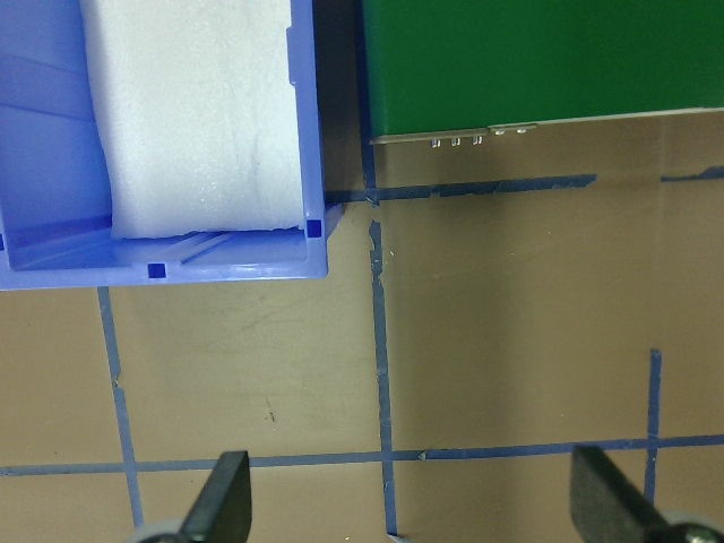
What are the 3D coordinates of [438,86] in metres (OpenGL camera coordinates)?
(0.049, 0.124, -0.349)

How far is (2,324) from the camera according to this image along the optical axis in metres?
0.467

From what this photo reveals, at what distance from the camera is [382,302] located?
0.456m

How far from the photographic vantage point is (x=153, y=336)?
1.531ft

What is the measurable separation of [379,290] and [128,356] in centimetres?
23.4

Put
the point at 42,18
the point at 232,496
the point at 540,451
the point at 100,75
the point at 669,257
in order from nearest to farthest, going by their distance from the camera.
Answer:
the point at 232,496 < the point at 42,18 < the point at 100,75 < the point at 669,257 < the point at 540,451

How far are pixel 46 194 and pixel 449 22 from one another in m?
0.288

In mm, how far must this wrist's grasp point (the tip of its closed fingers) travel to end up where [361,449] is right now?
340

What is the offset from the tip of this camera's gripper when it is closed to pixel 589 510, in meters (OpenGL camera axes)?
(0.044, -0.002, 0.029)

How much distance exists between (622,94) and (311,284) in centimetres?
27.4

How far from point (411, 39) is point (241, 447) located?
14.75 inches

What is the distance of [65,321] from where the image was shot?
465mm

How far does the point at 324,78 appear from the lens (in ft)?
1.373

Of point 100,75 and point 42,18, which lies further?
point 100,75

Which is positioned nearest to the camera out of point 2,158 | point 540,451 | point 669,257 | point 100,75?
point 2,158

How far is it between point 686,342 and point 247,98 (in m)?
0.419

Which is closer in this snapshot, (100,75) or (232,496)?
(232,496)

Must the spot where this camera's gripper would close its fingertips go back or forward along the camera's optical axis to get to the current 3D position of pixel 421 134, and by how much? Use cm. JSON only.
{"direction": "forward", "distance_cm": 19.5}

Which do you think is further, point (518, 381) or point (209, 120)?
point (518, 381)

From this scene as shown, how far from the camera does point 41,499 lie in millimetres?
502

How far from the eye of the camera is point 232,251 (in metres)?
0.345

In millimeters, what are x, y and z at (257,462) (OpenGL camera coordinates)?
(-100, -176, -489)

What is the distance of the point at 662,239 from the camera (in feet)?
1.439

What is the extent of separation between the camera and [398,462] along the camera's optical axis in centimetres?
48.5

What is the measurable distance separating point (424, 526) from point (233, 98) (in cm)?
41.6

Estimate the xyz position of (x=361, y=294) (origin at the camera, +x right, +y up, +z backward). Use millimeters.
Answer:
(-3, -18, -455)

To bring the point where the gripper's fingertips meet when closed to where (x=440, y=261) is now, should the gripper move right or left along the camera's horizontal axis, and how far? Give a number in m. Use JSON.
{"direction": "right", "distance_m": 0.052}
